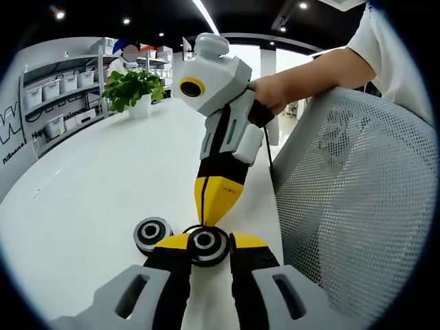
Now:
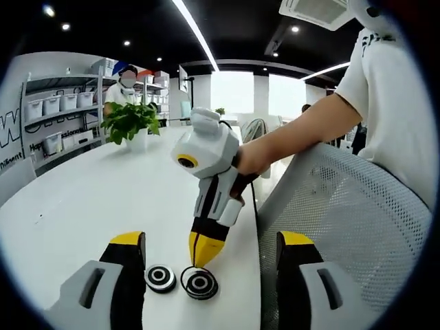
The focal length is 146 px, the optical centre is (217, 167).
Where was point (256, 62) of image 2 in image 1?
[262, 37]
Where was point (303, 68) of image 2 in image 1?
[312, 45]
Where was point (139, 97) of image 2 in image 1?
[141, 70]
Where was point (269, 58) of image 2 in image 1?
[277, 32]
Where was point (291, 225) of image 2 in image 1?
[313, 172]
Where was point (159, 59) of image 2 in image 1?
[161, 34]
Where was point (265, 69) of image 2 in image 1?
[272, 43]
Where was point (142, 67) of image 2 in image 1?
[144, 44]
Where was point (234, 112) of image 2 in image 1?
hidden
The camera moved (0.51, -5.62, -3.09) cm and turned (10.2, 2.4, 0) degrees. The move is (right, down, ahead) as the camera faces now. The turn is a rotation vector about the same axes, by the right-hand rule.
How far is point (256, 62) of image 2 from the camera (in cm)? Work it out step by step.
Same point in image 1: (262, 37)
Lens distortion: too large to triangulate
Depth ≈ 399.6 cm
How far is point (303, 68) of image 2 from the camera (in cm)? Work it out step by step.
Same point in image 1: (312, 45)
Lens distortion: too large to triangulate
Depth ≈ 352.5 cm
